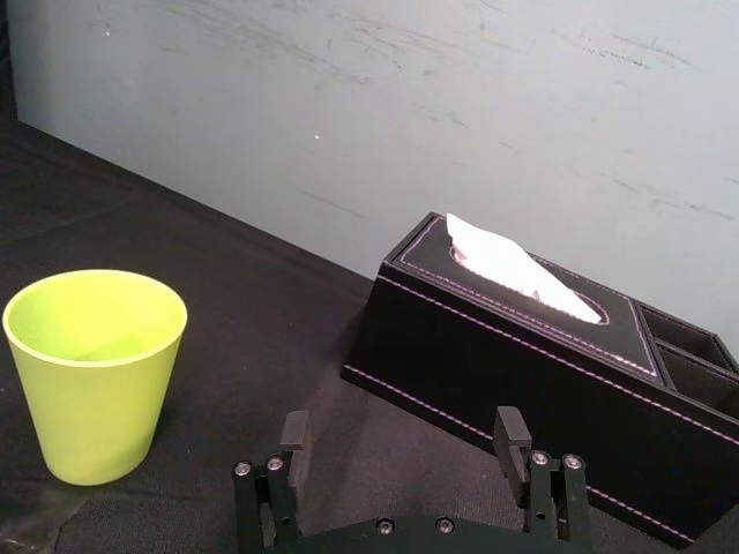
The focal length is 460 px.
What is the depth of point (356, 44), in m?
0.616
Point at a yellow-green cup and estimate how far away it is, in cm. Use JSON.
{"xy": [96, 369], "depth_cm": 15.7}
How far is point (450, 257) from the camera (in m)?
0.306
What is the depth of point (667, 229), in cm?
57.2
